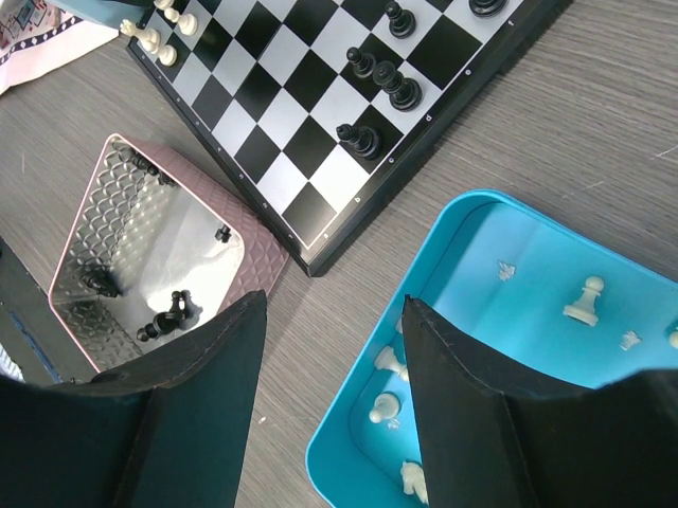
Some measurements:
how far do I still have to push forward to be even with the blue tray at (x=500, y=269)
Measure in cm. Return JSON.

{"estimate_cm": 6.1}

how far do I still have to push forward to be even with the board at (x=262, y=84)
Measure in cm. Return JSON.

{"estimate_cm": 20.1}

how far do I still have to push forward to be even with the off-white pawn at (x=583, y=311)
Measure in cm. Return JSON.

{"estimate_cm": 2.7}

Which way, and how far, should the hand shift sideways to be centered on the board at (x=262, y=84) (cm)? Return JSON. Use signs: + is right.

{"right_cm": -5.4}

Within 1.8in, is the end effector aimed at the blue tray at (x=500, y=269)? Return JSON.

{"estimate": false}

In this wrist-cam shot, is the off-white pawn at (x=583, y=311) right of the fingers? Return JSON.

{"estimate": true}

